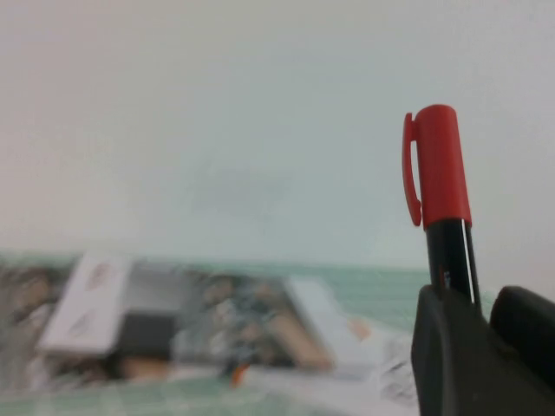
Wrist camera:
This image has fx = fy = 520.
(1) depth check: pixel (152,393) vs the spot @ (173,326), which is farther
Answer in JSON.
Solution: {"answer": "spot @ (173,326)"}
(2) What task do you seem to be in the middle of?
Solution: I seem to be holding up a pen in my gripper, perhaps to move it somewhere.
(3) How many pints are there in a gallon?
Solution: Eight pints
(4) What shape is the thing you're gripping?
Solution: It is a long, thin cylinder with a clip along one side.
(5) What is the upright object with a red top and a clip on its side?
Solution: A capped pen
